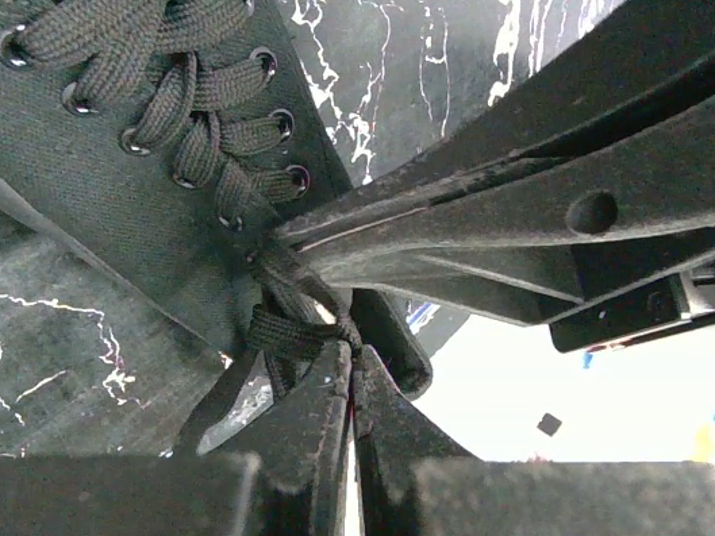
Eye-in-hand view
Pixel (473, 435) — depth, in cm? 58.9
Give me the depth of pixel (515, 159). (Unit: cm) 12.3
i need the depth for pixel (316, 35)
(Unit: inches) 8.6
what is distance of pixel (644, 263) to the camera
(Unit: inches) 5.0
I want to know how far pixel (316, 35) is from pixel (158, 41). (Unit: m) 0.104
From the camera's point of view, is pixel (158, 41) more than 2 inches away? yes
